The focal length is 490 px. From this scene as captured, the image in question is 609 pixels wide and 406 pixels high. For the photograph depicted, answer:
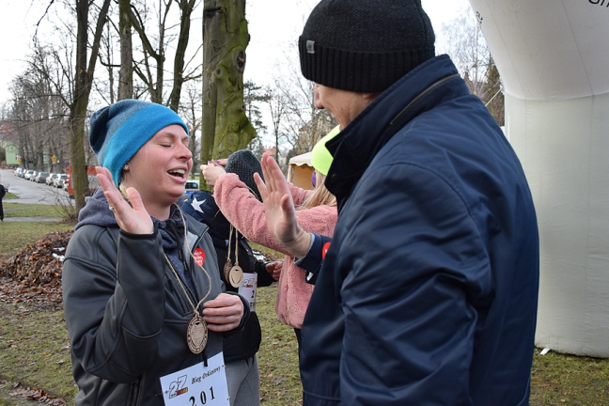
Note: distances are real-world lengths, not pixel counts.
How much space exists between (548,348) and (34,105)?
1890cm

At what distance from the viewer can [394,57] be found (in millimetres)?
1244

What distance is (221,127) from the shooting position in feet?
17.3

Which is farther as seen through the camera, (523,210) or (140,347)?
(140,347)

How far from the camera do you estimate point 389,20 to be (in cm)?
124

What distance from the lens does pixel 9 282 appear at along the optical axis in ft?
27.3

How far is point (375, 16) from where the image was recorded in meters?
1.24

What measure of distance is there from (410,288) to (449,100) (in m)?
0.53

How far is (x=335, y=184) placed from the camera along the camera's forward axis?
4.40ft

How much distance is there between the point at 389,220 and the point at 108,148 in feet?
4.66

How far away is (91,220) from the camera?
6.05 ft

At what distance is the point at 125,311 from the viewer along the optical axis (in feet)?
5.20

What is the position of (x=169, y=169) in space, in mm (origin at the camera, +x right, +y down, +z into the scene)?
(-565, -140, 2046)

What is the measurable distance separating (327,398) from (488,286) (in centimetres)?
51

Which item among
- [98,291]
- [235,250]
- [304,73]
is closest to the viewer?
[304,73]

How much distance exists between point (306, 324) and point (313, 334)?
33 mm

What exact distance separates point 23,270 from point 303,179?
14.5 meters

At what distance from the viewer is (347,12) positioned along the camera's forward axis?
1.27 metres

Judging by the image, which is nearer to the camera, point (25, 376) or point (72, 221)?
point (25, 376)

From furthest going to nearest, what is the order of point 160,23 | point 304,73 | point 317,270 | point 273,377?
point 160,23, point 273,377, point 317,270, point 304,73

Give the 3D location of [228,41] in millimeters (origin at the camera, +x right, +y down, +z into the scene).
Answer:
(-829, -1769, 5349)

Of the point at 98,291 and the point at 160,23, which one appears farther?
the point at 160,23

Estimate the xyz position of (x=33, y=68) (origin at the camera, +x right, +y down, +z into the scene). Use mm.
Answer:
(-9293, -4627, 16746)
